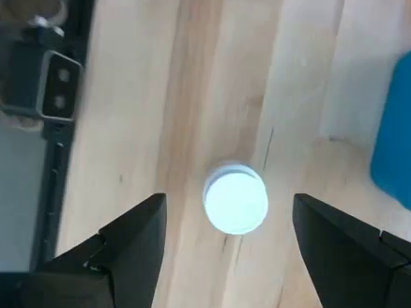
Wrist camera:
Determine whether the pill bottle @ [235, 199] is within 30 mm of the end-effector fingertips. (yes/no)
No

